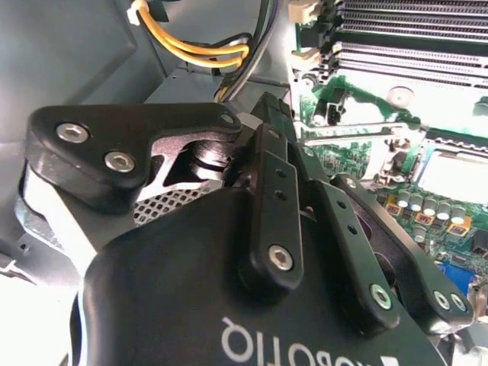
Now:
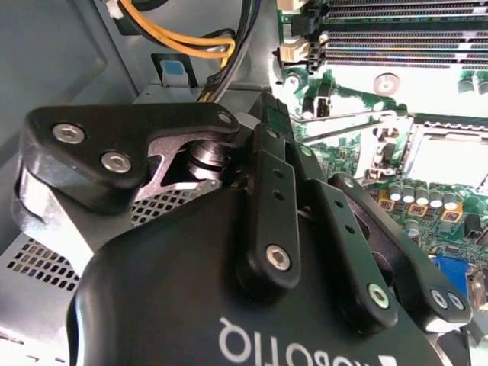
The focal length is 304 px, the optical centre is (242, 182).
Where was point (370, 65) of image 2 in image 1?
[385, 76]
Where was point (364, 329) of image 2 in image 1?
on the gripper
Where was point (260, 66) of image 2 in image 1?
[279, 63]
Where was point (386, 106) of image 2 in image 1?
[400, 117]
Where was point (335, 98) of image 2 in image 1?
[348, 103]
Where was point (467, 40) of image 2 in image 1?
[482, 66]
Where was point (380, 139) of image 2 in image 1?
[390, 149]
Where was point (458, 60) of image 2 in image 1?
[473, 84]
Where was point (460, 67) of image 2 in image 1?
[475, 91]
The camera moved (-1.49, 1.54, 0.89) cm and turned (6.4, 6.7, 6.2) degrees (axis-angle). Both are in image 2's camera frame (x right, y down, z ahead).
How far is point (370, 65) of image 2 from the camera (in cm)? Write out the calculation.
In image 1: (385, 76)
Lens distortion: small
Without the rotation = (385, 76) rotated by (-6.4, -6.7, -6.2) degrees = (330, 105)
Disparity in x = 330 − 370 = -40 px
Pixels from centre = 330 − 242 = 88 px
Depth = (focal length × move right − pixels from centre × move ahead) ÷ disparity = (304 × (-1.49) − 88 × 0.89) ÷ (-40) = (-452.96 − 78.32) ÷ (-40) = -531.28 ÷ (-40) = 13.3 cm
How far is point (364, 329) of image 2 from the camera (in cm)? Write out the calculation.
In image 1: it moves with the camera, so can't triangulate
Estimated depth ≈ 7.0 cm
